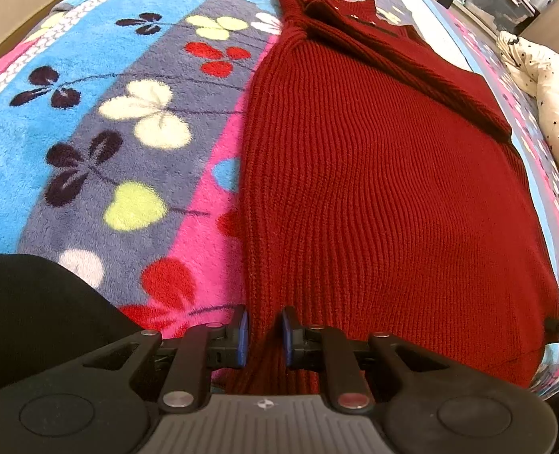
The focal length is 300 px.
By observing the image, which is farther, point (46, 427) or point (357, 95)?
point (357, 95)

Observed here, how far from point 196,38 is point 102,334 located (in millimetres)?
269

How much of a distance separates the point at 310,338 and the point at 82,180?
165mm

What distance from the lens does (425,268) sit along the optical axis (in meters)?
0.205

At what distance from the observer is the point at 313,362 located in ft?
0.318

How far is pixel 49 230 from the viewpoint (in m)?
0.141

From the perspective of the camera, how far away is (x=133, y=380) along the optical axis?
0.062m

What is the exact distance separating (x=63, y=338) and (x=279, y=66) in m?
0.268

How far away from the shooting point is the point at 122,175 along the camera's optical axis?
0.561 ft

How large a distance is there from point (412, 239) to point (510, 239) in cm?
18.3

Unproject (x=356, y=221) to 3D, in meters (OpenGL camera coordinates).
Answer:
(0.053, 0.004, -0.200)

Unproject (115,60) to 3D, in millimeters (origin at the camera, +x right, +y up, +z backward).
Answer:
(-139, 147, -200)

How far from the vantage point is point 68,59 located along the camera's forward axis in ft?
0.603

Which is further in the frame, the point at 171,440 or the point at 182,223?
the point at 182,223

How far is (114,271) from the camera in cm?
15.0

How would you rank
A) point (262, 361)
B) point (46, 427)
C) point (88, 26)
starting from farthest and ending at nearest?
point (88, 26) > point (262, 361) > point (46, 427)

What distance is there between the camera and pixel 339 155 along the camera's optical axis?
22.0 centimetres

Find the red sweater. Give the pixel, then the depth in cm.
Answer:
[376, 198], 21.6 cm
